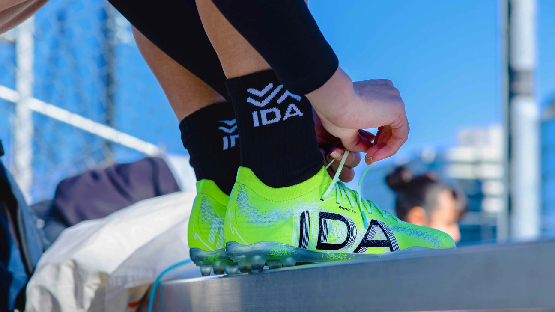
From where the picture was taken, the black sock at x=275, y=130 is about 2.6 feet away.
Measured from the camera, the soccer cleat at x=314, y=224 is 2.6 feet away.
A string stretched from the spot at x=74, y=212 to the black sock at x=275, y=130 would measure 3.2 feet.
